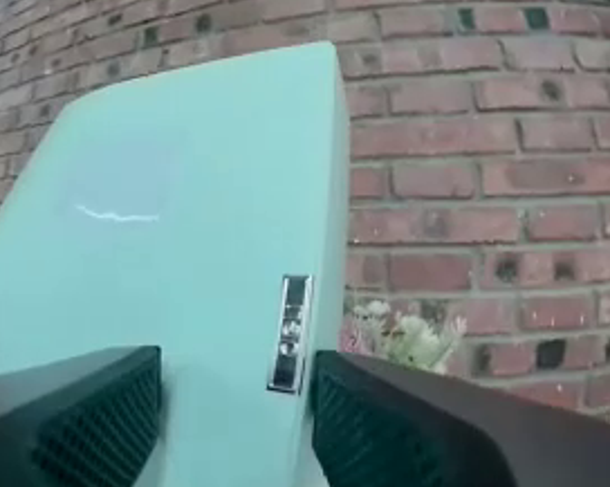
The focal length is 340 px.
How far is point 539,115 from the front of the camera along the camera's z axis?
1.353ft

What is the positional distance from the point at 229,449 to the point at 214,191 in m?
0.08

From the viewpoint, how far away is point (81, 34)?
52.8 centimetres

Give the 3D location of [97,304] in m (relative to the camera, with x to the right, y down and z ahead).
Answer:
(-0.076, 0.025, 0.112)

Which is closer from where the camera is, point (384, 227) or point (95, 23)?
point (384, 227)

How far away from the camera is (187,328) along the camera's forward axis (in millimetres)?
106

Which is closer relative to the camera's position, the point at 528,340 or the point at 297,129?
the point at 297,129

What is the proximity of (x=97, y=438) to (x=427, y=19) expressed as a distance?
1.862 ft

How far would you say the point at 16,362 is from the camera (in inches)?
4.39

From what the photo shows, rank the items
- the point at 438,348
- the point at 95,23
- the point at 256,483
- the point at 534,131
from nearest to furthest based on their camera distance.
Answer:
1. the point at 256,483
2. the point at 438,348
3. the point at 534,131
4. the point at 95,23

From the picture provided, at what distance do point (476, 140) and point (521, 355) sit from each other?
11.29 inches

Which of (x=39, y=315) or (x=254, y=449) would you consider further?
(x=39, y=315)

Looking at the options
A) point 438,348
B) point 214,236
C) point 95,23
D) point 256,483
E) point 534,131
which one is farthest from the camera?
point 95,23

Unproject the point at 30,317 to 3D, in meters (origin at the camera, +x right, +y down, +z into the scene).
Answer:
(-0.114, 0.036, 0.116)

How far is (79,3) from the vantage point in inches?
20.86

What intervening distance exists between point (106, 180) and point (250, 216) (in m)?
0.07

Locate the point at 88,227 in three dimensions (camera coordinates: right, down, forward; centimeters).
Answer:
(-8.7, -0.4, 12.0)

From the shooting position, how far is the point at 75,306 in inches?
4.48

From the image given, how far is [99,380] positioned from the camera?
7.0 cm

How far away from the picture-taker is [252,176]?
0.377 ft

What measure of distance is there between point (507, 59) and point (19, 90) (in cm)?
97.7

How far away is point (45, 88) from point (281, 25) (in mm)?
535

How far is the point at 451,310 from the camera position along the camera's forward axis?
0.44 meters
